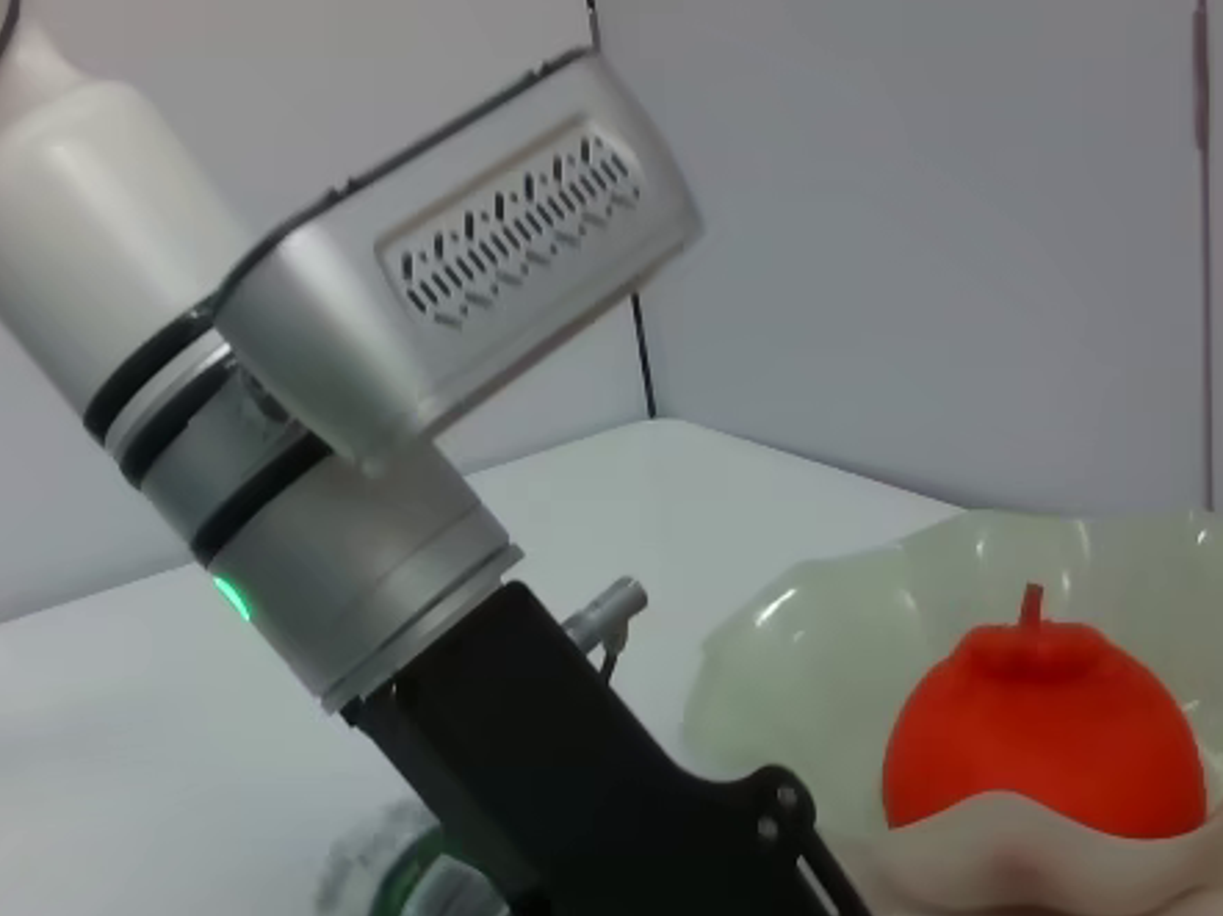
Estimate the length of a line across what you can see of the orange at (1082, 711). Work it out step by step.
True size: about 7.6 cm
Edges: (906, 702), (1185, 717)
Size in the image = sqrt((1185 - 906)^2 + (717 - 702)^2) = 279 px
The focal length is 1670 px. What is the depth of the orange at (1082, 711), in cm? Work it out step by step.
Distance = focal length * true size / size in the image = 1670 * 7.6 / 279 = 45.5 cm
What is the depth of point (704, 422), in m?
0.963
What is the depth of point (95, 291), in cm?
34.1
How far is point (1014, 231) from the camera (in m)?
0.705
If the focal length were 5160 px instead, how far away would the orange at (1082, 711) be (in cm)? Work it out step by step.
Distance = focal length * true size / size in the image = 5160 * 7.6 / 279 = 140.6 cm
